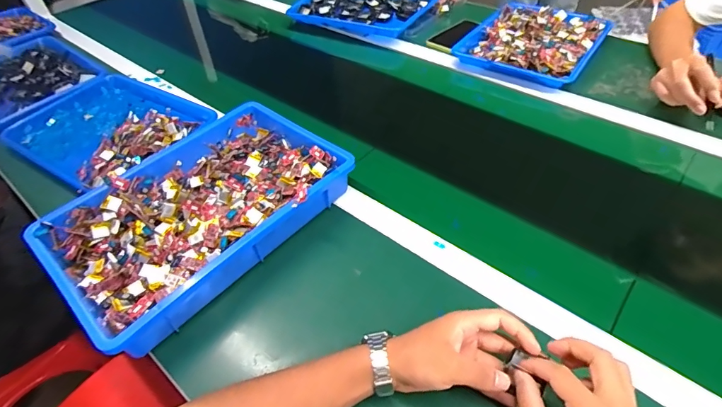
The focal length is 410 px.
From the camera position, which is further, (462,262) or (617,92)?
(617,92)

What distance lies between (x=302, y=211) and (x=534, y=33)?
662 millimetres

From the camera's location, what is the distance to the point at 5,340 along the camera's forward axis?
26.70 inches

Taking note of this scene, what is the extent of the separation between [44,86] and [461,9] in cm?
95.9

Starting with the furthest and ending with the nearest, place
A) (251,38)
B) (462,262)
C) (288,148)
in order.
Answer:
(251,38), (288,148), (462,262)

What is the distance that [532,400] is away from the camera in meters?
0.350

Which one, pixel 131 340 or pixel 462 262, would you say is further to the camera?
pixel 462 262

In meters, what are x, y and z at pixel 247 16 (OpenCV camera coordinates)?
(-0.347, -0.568, 1.247)

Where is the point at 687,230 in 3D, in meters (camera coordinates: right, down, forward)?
(0.715, 0.059, 0.908)

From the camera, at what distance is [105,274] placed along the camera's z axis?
495mm

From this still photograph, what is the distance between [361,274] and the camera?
0.515m

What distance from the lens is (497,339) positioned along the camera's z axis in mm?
400

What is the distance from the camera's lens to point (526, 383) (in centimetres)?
36.0

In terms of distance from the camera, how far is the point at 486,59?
0.818 metres

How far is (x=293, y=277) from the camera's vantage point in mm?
519

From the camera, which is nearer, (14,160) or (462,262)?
(462,262)

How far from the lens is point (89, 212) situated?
21.57 inches

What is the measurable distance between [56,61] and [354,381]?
99.1 centimetres

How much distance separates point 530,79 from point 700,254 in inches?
22.32

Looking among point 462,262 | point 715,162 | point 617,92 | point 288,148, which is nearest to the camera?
point 462,262

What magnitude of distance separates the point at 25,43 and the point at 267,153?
2.499 feet

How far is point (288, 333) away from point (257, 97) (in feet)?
4.840

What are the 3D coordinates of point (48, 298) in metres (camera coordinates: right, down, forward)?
(-0.526, 0.159, 0.690)
